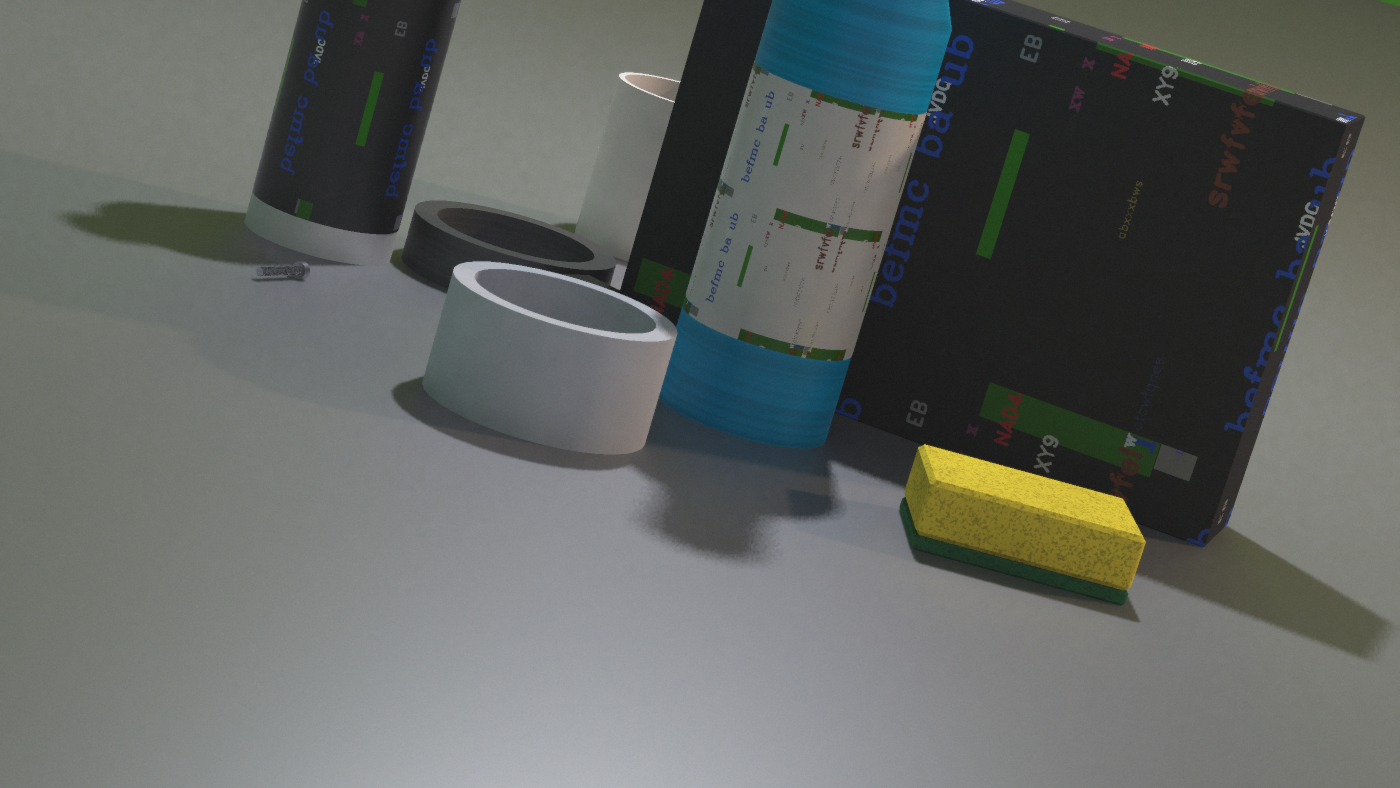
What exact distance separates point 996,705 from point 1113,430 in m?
0.335

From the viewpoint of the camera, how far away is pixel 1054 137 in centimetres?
148.5

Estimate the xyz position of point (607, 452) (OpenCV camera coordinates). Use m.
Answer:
(-0.037, 0.023, 1.354)

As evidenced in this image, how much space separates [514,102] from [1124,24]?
1685 millimetres

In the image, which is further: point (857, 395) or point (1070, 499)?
point (857, 395)

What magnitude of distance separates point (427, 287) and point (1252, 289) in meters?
0.369

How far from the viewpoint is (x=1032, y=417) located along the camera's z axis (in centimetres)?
150.5

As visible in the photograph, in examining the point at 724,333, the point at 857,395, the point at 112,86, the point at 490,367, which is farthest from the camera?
the point at 112,86

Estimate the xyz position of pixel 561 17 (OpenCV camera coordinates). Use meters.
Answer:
(-0.101, -0.275, 2.492)

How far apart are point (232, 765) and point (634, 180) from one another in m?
0.819

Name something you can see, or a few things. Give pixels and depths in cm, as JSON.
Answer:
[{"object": "sponge", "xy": [1021, 525], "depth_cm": 134.6}]

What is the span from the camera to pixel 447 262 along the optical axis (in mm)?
1551

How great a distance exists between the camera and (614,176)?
1723 mm

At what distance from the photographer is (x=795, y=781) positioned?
1.048 meters

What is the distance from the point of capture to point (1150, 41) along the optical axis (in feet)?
11.676

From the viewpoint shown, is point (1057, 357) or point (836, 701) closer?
point (836, 701)

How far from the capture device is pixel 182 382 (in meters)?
1.280

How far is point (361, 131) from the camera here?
152.6 cm
